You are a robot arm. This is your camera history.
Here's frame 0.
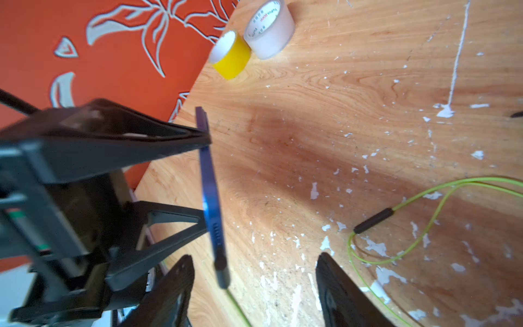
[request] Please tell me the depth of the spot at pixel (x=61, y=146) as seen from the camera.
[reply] 7.9 cm
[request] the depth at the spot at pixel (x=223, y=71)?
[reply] 41.6 cm
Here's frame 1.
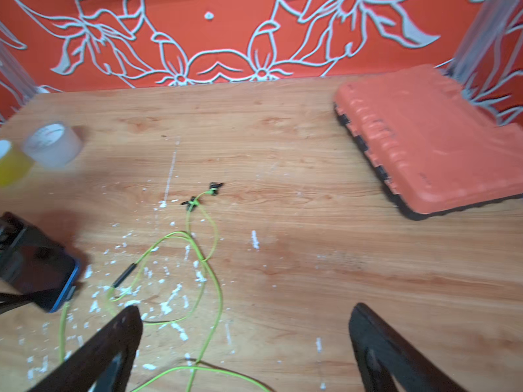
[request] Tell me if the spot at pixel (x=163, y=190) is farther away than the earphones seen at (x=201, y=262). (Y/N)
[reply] Y
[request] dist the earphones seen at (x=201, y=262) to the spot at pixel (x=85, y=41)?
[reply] 64.0 cm
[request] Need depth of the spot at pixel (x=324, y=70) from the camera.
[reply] 57.2 cm
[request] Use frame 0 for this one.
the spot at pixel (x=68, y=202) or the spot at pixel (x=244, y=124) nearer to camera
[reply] the spot at pixel (x=68, y=202)
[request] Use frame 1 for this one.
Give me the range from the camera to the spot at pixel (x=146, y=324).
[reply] 27.4 cm
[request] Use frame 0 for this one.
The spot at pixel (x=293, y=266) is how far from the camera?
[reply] 20.1 cm
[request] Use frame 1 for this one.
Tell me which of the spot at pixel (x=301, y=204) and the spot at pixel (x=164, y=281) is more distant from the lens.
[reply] the spot at pixel (x=301, y=204)
